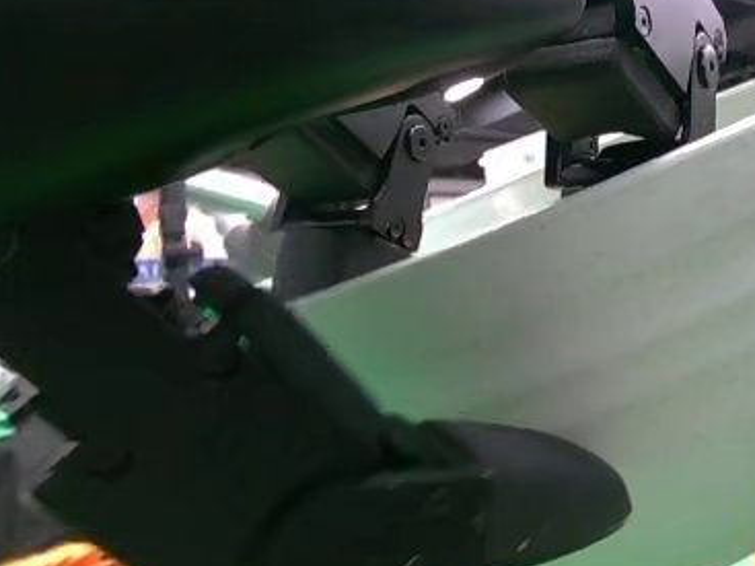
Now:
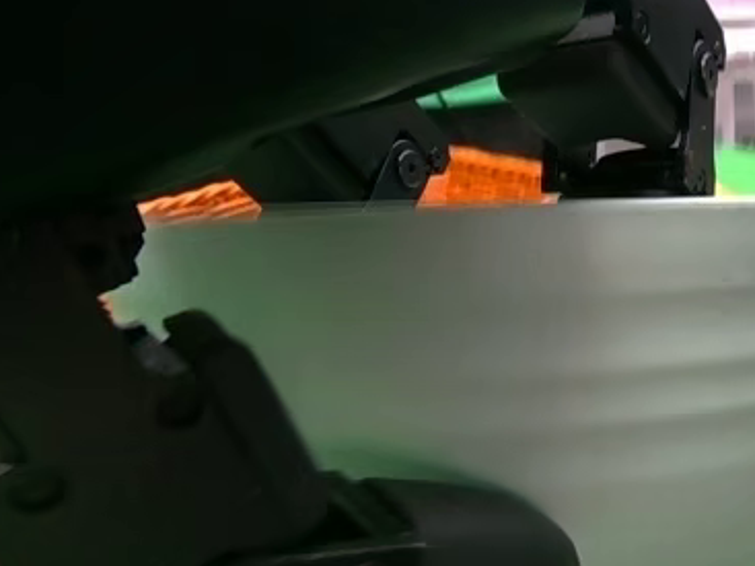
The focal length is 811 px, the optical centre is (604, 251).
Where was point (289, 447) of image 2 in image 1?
on the gripper
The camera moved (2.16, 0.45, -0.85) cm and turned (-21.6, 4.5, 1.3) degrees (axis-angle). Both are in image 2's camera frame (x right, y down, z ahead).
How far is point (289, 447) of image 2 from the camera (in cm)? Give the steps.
Match in image 1: it moves with the camera, so can't triangulate
Depth ~ 7.4 cm
